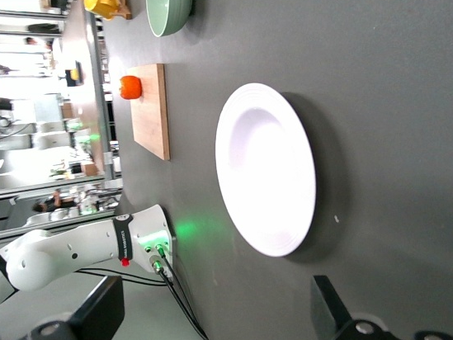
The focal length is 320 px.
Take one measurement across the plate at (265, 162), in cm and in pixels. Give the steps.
True span ≈ 21.2 cm
Edge pixels: (250, 83), (281, 255)
Span in pixels = sqrt((281 - 250)^2 + (255 - 83)^2) = 175 px
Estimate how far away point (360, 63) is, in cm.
28.9
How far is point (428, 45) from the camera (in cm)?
23.6
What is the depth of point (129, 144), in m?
1.223
